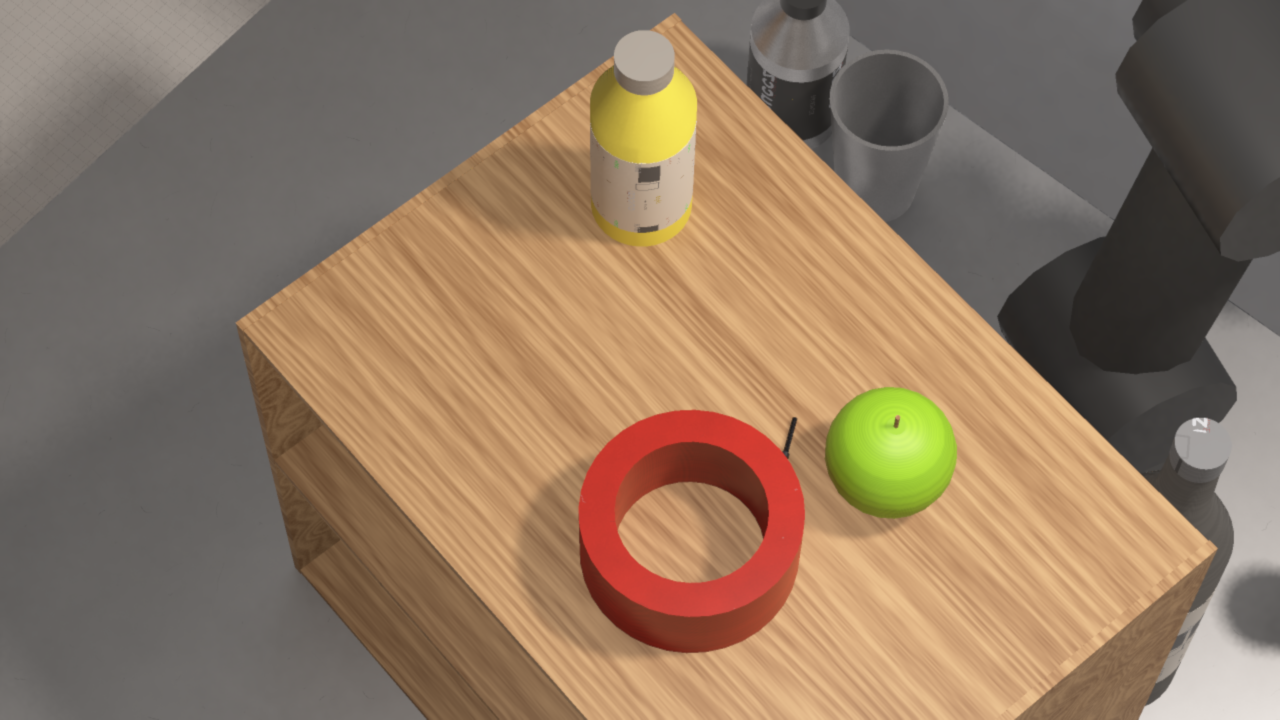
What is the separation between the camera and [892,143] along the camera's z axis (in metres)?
1.954

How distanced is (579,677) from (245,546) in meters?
0.444

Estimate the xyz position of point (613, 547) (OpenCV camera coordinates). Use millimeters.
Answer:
(-13, 92, 1434)

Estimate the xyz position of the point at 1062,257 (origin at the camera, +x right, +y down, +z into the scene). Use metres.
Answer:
(0.247, -0.060, 1.717)

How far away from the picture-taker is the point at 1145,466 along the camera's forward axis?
5.764 feet

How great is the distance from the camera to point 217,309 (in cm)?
191.6

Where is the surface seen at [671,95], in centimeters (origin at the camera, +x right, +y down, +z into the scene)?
(1.6, -13.2, 146.7)

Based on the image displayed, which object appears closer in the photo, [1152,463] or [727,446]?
[727,446]

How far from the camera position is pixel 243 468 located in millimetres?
1864

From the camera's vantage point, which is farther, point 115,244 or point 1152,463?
point 115,244

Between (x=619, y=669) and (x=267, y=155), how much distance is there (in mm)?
636

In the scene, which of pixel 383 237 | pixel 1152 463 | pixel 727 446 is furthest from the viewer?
pixel 1152 463

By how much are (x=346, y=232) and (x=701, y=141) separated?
0.416m

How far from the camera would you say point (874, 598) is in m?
1.475

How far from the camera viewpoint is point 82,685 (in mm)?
1796

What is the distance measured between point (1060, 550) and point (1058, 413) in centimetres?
7.7

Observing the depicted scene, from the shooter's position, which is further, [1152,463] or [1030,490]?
[1152,463]

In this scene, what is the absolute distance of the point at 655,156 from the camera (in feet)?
4.873

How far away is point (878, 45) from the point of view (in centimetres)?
220.5

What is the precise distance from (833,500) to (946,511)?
58mm

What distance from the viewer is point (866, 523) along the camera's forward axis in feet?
4.902

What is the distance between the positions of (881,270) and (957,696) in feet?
0.794

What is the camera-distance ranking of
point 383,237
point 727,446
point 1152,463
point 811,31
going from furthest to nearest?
point 811,31 > point 1152,463 > point 383,237 > point 727,446
